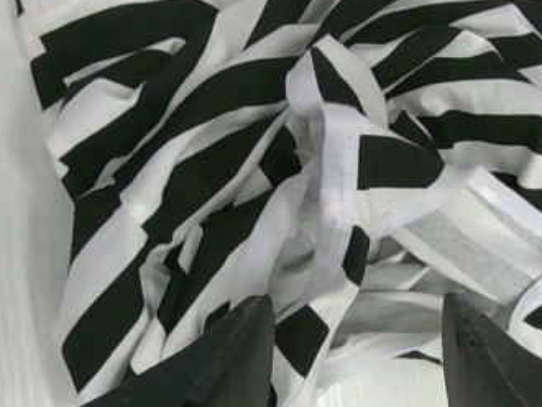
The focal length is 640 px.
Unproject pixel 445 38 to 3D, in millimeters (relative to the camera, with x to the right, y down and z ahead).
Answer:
(89, -84, 321)

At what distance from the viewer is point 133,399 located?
0.291 feet

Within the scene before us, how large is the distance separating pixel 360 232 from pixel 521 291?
0.147 metres

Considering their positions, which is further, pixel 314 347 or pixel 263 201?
pixel 263 201

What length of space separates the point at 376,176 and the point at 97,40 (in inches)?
5.17

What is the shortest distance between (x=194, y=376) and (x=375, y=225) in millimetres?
153

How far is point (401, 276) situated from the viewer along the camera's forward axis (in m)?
0.308

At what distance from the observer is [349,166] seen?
0.225 metres

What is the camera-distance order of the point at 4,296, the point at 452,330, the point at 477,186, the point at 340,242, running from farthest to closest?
1. the point at 477,186
2. the point at 4,296
3. the point at 340,242
4. the point at 452,330

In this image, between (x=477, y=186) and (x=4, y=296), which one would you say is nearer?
(x=4, y=296)

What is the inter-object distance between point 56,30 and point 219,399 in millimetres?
224

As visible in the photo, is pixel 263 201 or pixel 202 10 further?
pixel 202 10

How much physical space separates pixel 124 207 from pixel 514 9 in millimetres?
226

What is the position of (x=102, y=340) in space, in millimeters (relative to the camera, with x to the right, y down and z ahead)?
(-65, 53, 256)

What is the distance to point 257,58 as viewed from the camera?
277 millimetres

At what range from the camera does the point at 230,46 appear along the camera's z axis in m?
0.286

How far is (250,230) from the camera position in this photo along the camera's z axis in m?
0.257

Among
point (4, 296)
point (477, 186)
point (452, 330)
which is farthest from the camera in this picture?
point (477, 186)

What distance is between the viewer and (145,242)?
24.8cm

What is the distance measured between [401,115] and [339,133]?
0.324 ft

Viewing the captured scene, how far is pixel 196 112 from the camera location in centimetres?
26.2

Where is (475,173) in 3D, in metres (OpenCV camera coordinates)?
(0.102, -0.015, 0.311)

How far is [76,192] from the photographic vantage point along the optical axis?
272 mm
